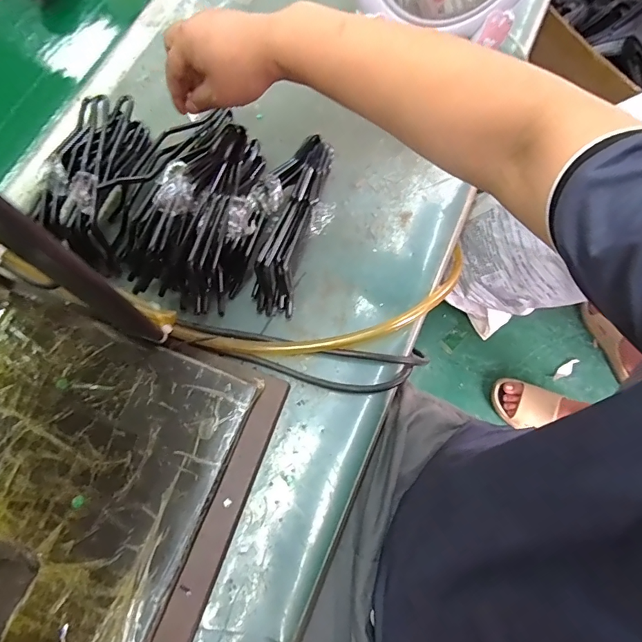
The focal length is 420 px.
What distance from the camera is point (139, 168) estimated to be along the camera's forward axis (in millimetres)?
507

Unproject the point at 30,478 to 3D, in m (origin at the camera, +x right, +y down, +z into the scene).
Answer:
(-0.272, 0.147, 0.393)

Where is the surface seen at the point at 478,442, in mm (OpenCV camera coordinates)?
(188, 145, 497)

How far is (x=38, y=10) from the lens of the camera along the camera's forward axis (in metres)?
0.622

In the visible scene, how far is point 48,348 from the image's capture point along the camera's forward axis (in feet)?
1.418

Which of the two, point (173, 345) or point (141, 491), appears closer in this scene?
point (141, 491)

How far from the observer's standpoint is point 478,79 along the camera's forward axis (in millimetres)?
283

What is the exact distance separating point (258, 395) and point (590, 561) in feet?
0.978

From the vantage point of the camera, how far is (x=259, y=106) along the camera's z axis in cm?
55.2

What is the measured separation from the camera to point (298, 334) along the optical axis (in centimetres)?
47.3

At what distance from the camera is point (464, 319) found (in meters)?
1.235

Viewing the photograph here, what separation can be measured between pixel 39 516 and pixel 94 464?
0.063 metres

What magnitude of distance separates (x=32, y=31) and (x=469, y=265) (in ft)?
2.970

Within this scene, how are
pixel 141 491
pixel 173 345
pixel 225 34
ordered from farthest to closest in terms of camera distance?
1. pixel 173 345
2. pixel 141 491
3. pixel 225 34

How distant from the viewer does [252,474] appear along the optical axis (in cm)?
42.1

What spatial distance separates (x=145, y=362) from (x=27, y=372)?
0.116 meters

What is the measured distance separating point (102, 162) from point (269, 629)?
50.0 cm

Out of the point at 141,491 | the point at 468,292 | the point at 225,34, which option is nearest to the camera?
the point at 225,34

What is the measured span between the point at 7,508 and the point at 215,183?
0.368 metres

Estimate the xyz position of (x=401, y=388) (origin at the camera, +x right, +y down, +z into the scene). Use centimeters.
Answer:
(11.0, 9.2, 57.4)

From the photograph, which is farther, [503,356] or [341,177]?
[503,356]

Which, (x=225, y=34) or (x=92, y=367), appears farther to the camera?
(x=92, y=367)

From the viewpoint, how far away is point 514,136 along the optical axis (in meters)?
0.285
